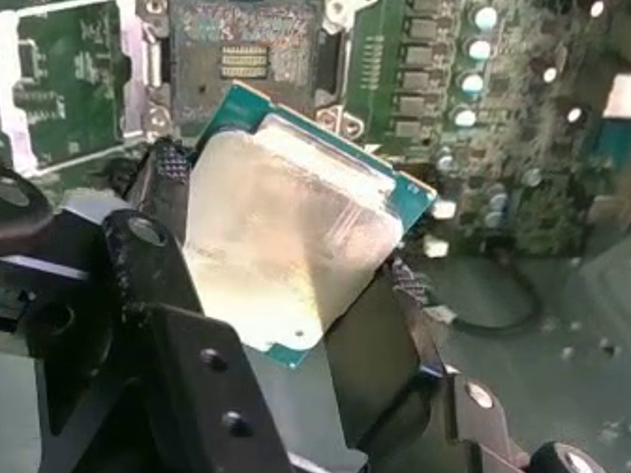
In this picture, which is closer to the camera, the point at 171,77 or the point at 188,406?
the point at 188,406

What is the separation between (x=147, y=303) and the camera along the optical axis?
9.3cm

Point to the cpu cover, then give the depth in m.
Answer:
(62, 87), 0.301 m

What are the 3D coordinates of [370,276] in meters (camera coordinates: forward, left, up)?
(0.151, -0.011, -0.008)

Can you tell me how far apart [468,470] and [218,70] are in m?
0.23

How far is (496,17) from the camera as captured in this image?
299mm

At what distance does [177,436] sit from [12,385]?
0.707 feet

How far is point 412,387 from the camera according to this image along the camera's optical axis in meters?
0.12

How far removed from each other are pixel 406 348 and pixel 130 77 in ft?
0.69

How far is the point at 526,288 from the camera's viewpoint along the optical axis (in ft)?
1.12

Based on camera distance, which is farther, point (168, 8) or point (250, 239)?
point (168, 8)

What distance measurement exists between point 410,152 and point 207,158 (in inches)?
8.17

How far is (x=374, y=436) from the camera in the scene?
128 mm

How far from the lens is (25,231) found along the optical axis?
9.5 cm

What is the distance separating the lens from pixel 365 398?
13.5cm

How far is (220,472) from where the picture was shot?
68mm

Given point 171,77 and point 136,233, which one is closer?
point 136,233

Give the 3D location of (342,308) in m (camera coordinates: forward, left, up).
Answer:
(0.154, -0.005, -0.015)
